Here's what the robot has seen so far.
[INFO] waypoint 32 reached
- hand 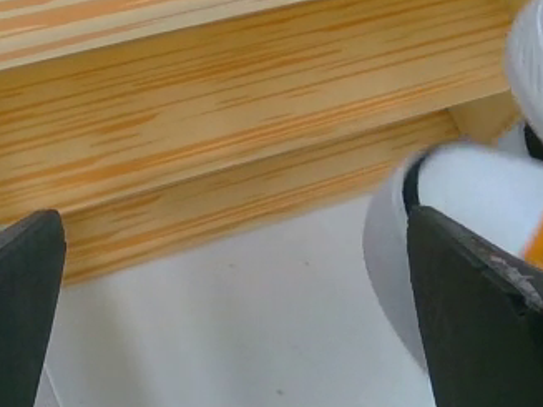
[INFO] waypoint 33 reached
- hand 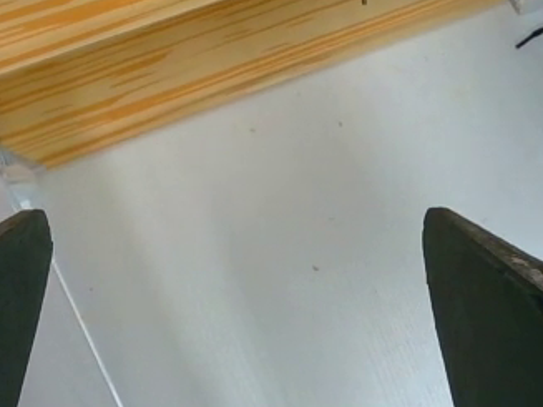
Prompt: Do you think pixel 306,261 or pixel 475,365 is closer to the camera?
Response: Pixel 475,365

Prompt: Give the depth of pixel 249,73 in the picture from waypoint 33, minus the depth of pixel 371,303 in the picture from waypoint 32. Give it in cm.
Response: -9.1 cm

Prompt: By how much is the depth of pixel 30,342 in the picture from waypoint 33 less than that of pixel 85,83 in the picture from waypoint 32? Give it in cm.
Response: 26.6 cm

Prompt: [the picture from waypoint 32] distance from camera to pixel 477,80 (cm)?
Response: About 43.9 cm

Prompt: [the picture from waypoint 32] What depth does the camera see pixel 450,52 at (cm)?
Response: About 44.4 cm

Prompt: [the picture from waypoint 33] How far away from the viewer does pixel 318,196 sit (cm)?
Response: About 44.8 cm

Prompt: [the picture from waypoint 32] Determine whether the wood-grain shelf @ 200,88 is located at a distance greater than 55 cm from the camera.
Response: No

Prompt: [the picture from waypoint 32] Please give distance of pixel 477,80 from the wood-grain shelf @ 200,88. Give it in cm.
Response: About 18.8 cm

